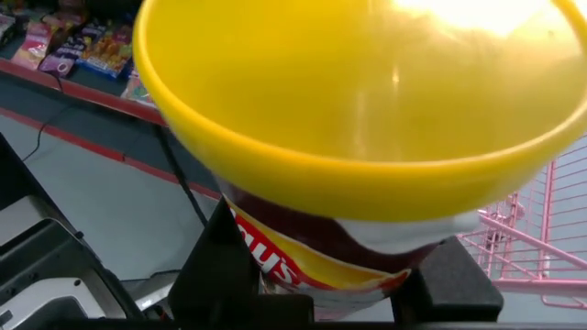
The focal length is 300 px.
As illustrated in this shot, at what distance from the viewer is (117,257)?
3.869ft

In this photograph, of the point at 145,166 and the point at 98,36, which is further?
the point at 145,166

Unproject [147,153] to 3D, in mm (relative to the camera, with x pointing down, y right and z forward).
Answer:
(-51, -590, 1236)

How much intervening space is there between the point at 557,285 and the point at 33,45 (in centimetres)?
141.6

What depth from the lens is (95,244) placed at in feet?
3.953

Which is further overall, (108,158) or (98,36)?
(108,158)

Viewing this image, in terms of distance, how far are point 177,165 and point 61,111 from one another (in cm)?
64.9

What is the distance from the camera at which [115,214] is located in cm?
124.4

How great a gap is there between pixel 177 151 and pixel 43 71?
481 mm

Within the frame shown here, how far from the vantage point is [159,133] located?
125.2 cm

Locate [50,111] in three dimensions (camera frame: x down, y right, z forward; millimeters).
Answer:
(-249, -1085, 1359)

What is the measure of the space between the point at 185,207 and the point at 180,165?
17.5 centimetres

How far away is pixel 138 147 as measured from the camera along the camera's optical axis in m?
1.251

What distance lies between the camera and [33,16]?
104.5 cm

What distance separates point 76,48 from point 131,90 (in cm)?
28.2

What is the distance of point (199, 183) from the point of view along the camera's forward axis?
3.829ft

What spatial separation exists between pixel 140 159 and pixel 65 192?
391mm

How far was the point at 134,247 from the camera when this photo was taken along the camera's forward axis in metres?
1.190

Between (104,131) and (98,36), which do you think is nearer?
(98,36)

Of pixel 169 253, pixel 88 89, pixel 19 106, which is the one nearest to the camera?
pixel 88 89

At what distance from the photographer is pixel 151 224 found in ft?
4.002

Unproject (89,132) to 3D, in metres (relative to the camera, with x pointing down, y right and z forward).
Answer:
(-0.146, -0.870, 1.298)

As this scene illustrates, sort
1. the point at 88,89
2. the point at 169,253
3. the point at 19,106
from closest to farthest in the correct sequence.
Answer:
the point at 88,89
the point at 169,253
the point at 19,106
